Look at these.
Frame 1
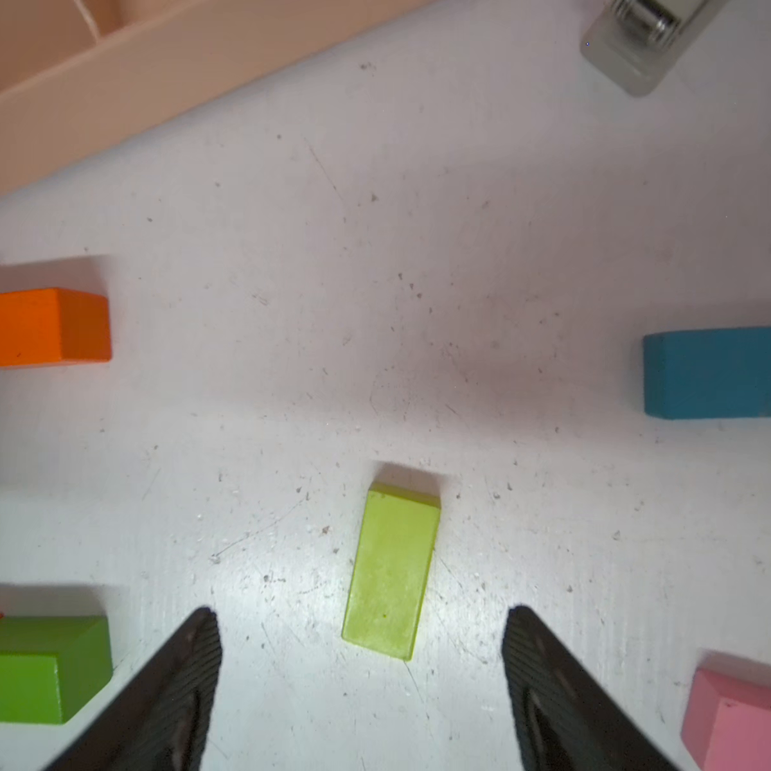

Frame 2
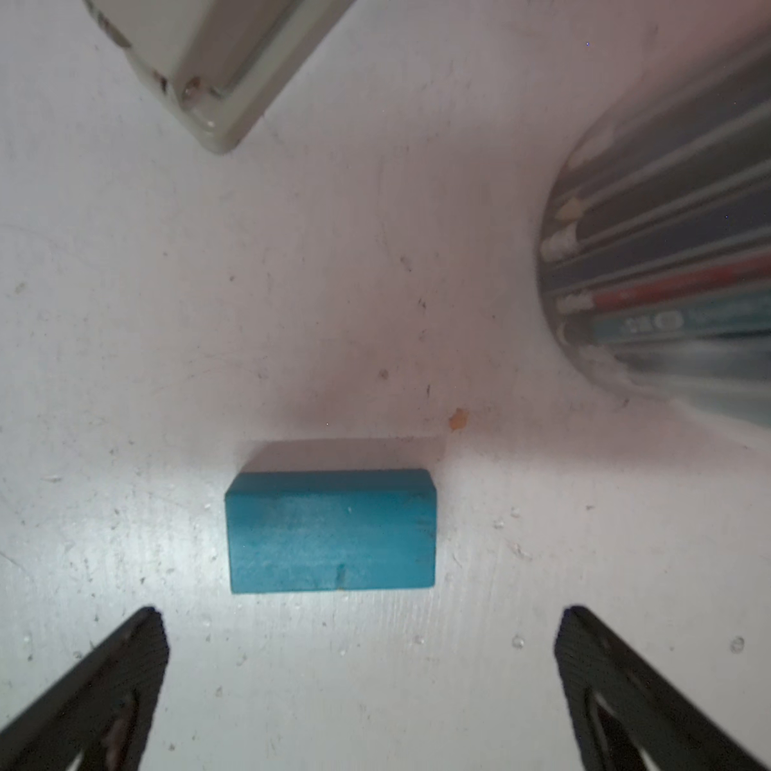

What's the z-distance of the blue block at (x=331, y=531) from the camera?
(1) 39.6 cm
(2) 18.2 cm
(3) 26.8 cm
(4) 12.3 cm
(4) 12.3 cm
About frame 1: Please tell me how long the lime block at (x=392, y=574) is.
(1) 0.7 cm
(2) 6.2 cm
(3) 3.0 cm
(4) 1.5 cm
(2) 6.2 cm
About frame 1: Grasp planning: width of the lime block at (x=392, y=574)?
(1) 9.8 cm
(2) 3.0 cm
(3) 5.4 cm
(2) 3.0 cm
